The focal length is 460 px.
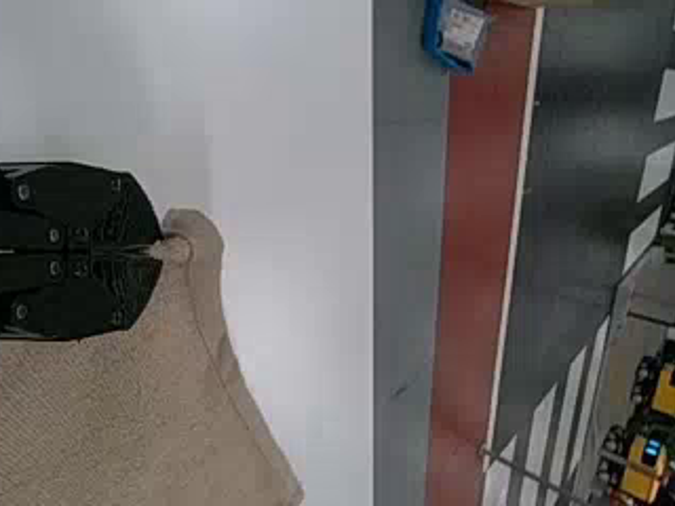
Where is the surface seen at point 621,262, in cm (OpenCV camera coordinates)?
(332.4, 11.1, 550.2)

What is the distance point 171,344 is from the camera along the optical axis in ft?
0.840

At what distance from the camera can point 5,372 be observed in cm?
19.5

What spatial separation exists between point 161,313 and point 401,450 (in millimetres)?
2436

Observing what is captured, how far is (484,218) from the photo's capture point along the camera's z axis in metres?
2.493

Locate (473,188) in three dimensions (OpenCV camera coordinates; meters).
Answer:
(0.682, -0.325, 2.336)

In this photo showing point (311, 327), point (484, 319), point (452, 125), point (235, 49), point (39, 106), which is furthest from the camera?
point (484, 319)

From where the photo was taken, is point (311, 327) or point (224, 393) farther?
point (311, 327)

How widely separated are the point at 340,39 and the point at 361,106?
50mm

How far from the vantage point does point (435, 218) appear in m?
2.115

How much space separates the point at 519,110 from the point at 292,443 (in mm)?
2581

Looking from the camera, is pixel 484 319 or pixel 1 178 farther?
pixel 484 319

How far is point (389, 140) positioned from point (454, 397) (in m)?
1.727

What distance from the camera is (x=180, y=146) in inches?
9.49

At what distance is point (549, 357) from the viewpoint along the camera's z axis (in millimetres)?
4006

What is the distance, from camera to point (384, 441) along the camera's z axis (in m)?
2.261

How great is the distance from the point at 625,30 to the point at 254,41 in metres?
4.390

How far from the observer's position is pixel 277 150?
290 millimetres

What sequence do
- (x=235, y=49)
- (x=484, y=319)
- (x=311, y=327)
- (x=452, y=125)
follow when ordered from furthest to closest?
1. (x=484, y=319)
2. (x=452, y=125)
3. (x=311, y=327)
4. (x=235, y=49)

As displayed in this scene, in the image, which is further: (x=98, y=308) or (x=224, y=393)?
(x=224, y=393)

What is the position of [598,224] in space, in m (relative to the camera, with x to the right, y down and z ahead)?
(2.386, -0.263, 4.293)

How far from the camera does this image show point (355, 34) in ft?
1.042

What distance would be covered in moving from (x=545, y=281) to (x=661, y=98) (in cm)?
316.0
